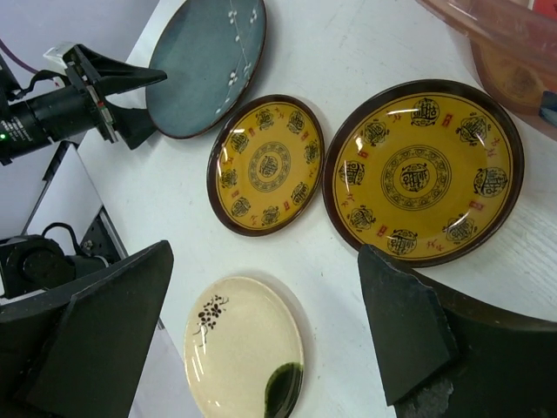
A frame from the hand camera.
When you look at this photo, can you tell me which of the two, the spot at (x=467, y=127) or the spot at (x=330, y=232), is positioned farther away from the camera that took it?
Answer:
spot at (x=330, y=232)
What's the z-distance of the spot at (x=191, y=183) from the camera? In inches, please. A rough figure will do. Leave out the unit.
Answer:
17
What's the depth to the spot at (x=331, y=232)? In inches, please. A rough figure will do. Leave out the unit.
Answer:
13
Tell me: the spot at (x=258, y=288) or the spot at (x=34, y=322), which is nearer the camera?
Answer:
spot at (x=34, y=322)
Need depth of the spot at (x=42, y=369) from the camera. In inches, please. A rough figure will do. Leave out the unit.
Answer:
3
